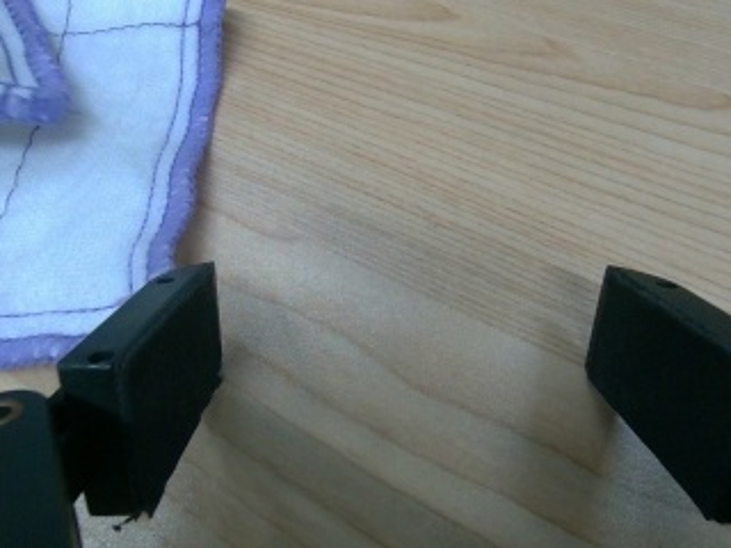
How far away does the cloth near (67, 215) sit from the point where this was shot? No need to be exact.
11 cm.
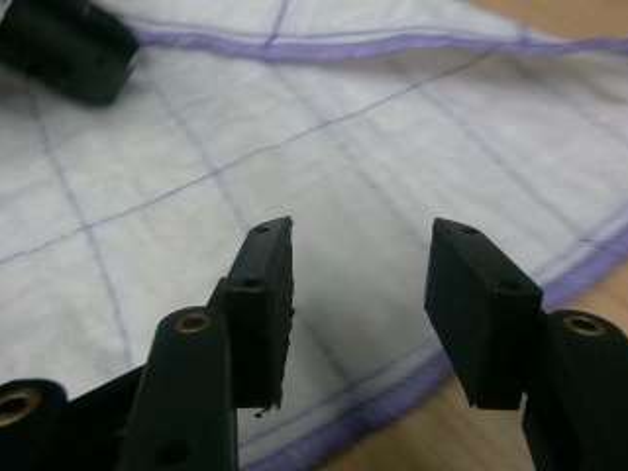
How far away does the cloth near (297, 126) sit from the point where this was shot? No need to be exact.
17 cm.
